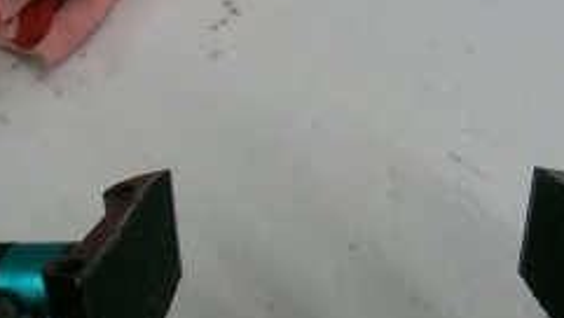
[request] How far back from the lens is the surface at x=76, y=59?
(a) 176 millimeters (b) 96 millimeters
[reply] a
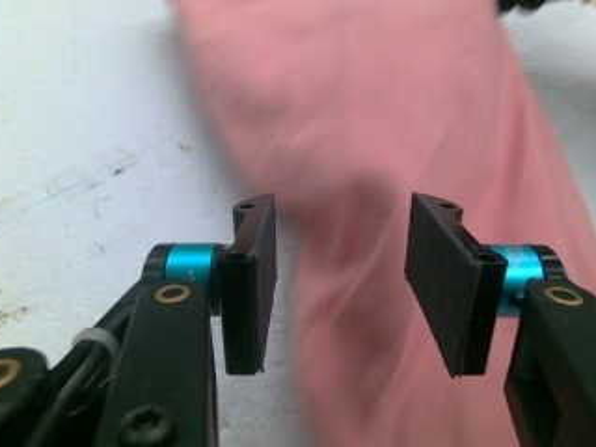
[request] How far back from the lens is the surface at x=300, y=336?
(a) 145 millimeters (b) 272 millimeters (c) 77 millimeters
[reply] a
